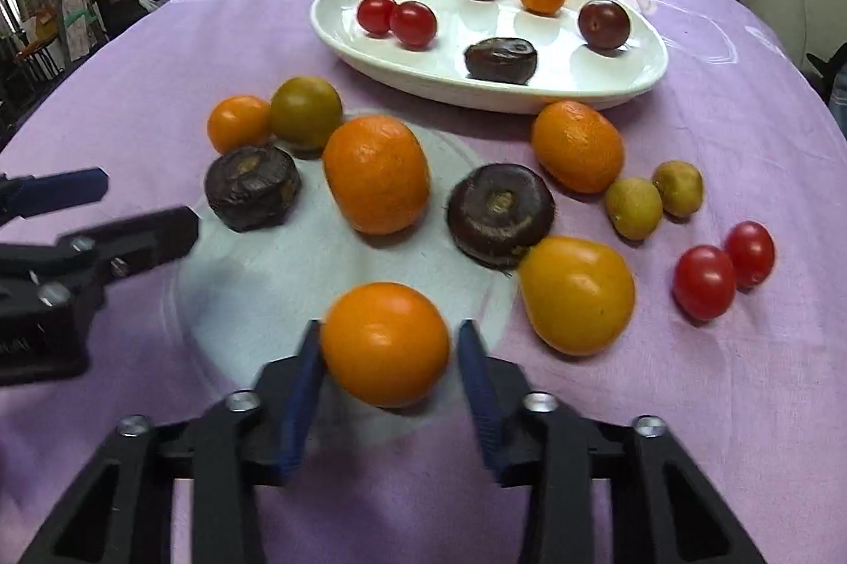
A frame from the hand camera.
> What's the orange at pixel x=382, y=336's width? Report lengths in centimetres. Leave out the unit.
3.7
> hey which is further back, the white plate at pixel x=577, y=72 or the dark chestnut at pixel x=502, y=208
white plate
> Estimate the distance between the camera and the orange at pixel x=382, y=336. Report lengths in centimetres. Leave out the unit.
9.7
